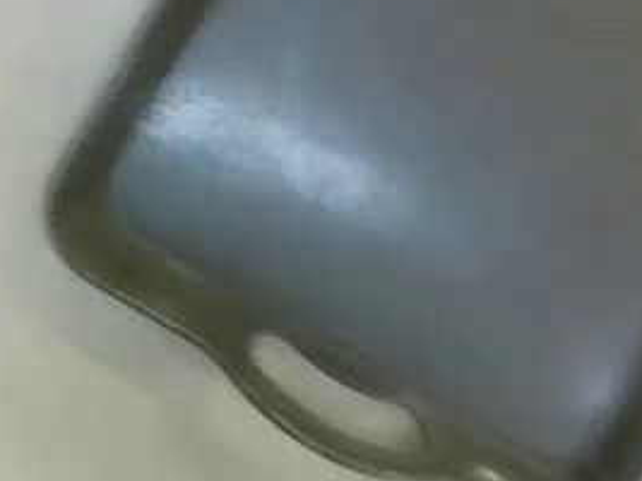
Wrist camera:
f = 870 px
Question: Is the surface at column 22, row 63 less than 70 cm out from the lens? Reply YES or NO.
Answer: YES.

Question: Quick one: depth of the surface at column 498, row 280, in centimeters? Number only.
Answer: 36.6

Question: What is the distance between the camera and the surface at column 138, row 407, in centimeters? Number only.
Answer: 35.1

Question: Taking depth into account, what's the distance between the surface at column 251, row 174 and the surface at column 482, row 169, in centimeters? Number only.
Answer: 9.6

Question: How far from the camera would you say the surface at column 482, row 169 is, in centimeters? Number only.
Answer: 35.9

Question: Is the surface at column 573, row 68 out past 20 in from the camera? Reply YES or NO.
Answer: NO.

